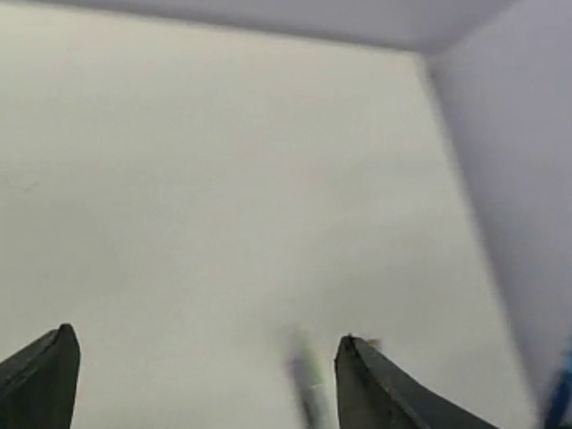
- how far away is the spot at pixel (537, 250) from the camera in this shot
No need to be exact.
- Roughly 30 inches.
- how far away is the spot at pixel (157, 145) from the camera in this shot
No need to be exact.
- Roughly 21 inches.
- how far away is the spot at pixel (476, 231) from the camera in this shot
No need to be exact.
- Roughly 30 inches.
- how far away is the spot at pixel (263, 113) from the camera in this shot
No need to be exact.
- Roughly 24 inches.
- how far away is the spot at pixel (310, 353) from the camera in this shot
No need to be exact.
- Roughly 22 inches.
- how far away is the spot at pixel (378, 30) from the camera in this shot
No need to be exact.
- Roughly 29 inches.
